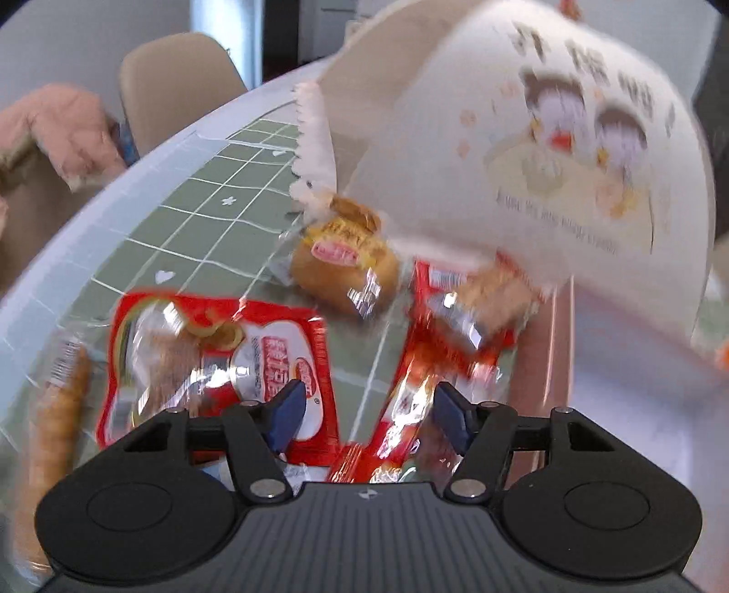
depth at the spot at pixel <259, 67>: 2.50 m.
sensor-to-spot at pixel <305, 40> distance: 3.03 m.
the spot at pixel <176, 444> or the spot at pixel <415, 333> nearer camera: The spot at pixel <176, 444>.
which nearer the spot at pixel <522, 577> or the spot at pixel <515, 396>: The spot at pixel <522, 577>.
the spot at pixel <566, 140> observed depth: 0.22 m.
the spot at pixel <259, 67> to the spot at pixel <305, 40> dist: 1.06 m.
